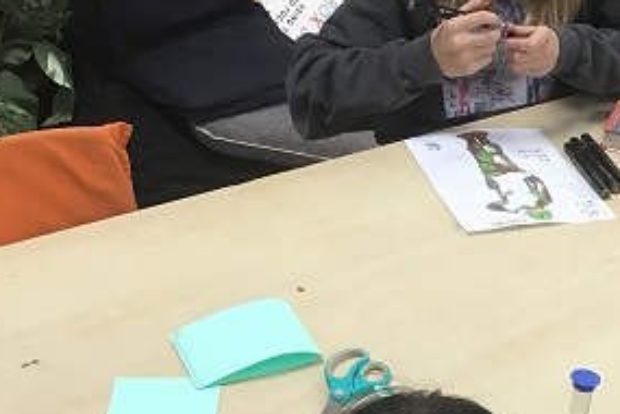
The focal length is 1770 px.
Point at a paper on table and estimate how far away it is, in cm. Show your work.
Position in the image: (505, 179)
Edge pixels: (405, 144), (612, 214)
Size in the image = sqrt((612 - 405)^2 + (214 - 144)^2) = 219 px
True size: about 26.7 cm
Distance from the camera = focal length * true size / size in the image = 1770 * 26.7 / 219 = 215.8 cm
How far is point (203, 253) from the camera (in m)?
1.98
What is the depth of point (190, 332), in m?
1.85
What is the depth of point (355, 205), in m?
2.09
